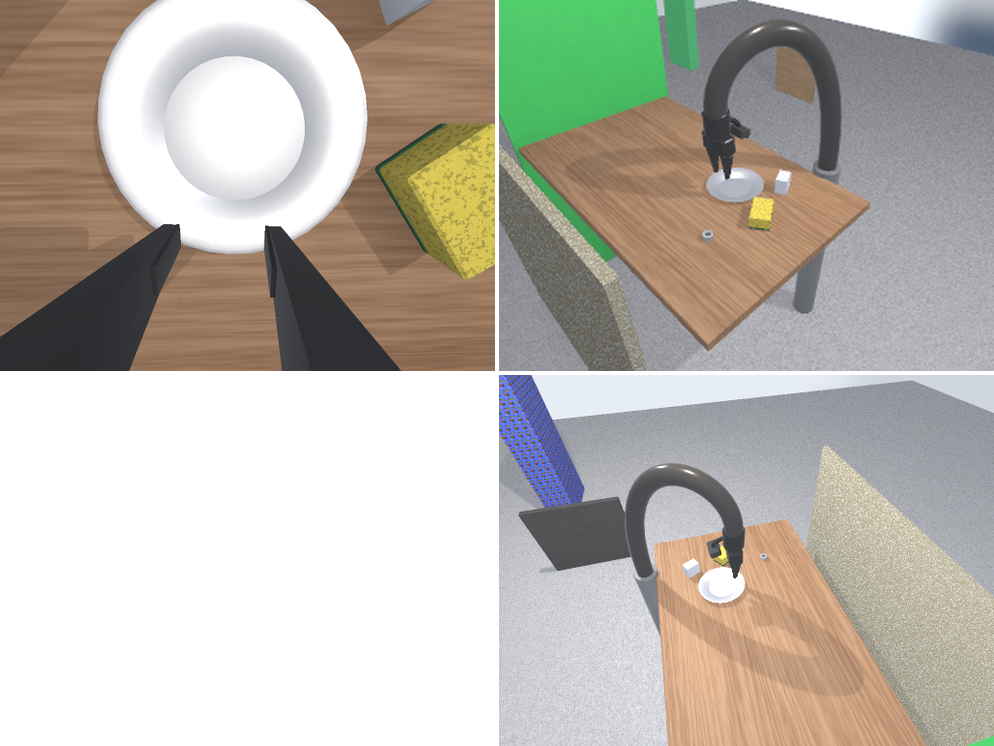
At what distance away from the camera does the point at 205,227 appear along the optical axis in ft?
0.588

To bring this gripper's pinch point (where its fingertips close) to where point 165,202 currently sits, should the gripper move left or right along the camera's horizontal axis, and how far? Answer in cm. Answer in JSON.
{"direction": "left", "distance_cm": 4.5}

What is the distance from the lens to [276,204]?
18.0 cm

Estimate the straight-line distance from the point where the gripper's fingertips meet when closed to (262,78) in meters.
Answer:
0.107

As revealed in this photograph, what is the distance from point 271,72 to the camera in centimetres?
16.3

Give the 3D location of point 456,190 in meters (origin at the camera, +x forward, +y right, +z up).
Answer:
(0.147, 0.124, -0.003)

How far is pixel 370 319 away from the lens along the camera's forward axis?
0.713 feet

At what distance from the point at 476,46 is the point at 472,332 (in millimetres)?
238

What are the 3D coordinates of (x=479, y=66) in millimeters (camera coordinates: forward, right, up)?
(169, 157, 81)

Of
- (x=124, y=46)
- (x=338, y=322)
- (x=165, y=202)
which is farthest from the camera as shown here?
(x=165, y=202)

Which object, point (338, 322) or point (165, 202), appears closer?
point (338, 322)

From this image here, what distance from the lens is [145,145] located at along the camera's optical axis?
16.7cm

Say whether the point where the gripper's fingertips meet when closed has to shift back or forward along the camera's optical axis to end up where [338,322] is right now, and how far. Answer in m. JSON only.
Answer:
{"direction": "back", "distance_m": 0.066}

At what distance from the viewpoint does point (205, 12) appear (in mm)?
146

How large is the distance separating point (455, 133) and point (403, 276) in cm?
12.0

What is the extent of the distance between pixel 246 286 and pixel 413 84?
195mm

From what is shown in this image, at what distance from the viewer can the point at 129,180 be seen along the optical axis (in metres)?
0.167

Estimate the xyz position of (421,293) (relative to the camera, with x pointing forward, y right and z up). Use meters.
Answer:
(0.212, 0.149, -0.093)

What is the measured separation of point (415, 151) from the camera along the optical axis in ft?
0.544

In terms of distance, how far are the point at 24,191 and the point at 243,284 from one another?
0.587 feet

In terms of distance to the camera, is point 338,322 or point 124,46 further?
point 124,46

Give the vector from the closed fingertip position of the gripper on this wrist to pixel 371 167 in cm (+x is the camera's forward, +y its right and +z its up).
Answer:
(6.4, 10.4, 3.8)

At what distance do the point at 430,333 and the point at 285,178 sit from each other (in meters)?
0.198

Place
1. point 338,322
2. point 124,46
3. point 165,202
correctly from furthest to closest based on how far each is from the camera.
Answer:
point 165,202, point 124,46, point 338,322

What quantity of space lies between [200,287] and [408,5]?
0.234m

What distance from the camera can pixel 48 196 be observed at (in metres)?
0.183

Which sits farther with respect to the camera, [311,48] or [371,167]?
[371,167]
